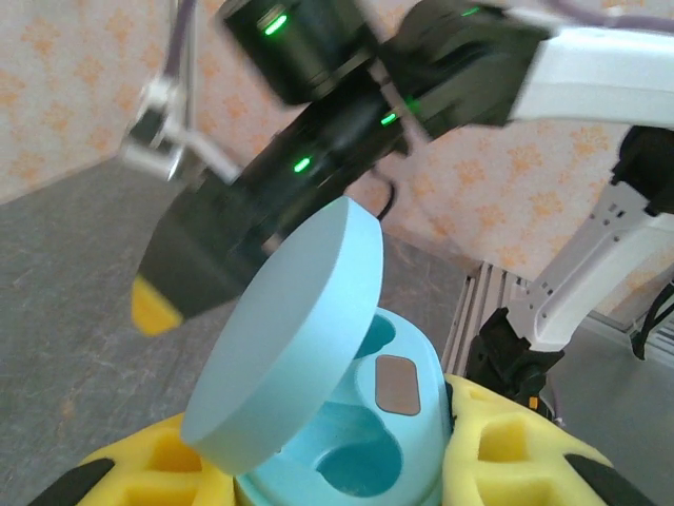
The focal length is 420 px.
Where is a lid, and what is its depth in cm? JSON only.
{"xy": [286, 347], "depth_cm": 5.4}
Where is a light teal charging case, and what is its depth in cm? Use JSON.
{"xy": [310, 350], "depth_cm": 5.4}
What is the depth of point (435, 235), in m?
0.846
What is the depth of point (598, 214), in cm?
39.0
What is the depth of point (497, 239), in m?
0.795
